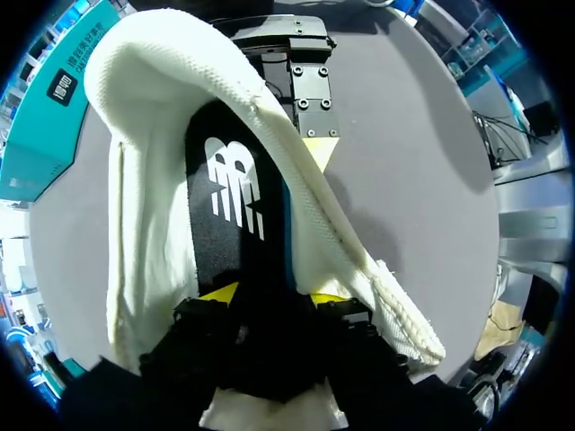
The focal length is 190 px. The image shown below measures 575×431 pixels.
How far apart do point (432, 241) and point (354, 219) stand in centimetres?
9.0

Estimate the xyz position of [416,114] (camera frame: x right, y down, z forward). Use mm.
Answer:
(144, -107, 143)

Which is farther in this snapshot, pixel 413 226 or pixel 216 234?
pixel 413 226

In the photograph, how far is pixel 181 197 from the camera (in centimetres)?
10.8

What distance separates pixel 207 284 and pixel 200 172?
7.0 cm

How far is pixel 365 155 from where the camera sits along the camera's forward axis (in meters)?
0.14

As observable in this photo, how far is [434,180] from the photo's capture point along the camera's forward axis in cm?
14.0

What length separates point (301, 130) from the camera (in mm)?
82

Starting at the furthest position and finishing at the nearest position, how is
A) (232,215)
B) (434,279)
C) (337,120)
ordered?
1. (434,279)
2. (232,215)
3. (337,120)

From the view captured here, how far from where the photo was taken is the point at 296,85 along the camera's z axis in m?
0.08

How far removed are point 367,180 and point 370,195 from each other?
0.01 m

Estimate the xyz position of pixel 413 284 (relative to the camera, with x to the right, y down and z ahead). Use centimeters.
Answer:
(12.2, 6.4, 13.5)

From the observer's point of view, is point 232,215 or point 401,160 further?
point 401,160

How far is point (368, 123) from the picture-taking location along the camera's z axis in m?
0.14

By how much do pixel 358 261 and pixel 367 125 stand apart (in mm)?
127

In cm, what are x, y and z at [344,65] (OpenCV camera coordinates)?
(6.6, -15.6, 14.5)

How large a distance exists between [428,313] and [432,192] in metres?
0.12

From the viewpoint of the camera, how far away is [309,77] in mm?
81

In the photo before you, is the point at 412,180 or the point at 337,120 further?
the point at 412,180

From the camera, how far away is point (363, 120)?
14.2 centimetres

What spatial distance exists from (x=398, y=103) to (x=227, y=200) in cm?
18.8

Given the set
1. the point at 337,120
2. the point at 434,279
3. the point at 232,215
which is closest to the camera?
the point at 337,120

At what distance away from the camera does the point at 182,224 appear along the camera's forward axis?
10.8 cm
